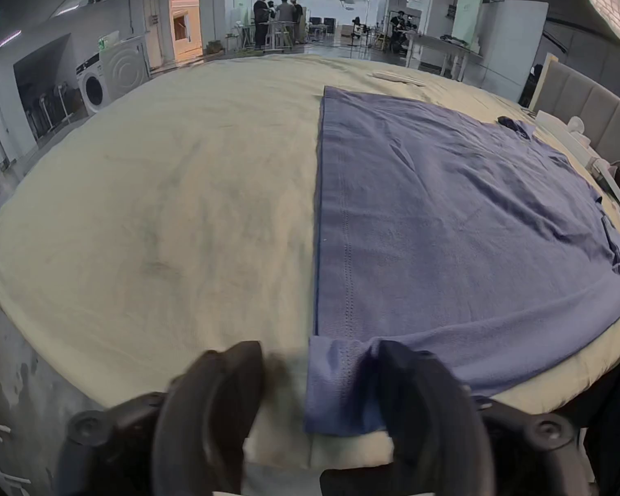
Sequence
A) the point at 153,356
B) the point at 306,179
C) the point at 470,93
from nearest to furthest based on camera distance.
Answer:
the point at 153,356 → the point at 306,179 → the point at 470,93

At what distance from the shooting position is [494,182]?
20.8cm

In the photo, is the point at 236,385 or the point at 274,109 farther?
the point at 274,109

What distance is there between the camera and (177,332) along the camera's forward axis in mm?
115

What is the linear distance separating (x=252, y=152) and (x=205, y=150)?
61 mm

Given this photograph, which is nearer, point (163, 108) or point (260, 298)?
point (260, 298)

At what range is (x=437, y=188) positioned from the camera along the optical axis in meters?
0.194

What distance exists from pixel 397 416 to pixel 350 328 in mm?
53

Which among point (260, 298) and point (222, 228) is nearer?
point (260, 298)

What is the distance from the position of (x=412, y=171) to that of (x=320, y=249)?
133mm

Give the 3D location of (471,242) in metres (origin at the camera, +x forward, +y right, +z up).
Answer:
(0.154, 0.126, 0.004)

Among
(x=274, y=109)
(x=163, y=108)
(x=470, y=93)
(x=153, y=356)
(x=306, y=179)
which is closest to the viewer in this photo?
(x=153, y=356)

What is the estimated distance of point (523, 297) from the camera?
0.402ft

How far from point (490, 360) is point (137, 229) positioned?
27.2 centimetres

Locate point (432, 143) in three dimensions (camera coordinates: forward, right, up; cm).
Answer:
(25.3, 15.6, 13.6)

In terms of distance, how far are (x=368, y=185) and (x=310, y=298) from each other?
0.374 feet

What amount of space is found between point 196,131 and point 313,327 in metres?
0.293

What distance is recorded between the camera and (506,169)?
0.226 m

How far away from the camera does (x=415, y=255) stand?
0.147 meters

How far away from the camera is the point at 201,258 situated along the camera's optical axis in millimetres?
146

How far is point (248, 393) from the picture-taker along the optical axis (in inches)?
3.45

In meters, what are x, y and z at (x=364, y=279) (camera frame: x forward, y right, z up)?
(0.136, 0.033, -0.019)

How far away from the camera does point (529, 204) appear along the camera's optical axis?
0.605 ft
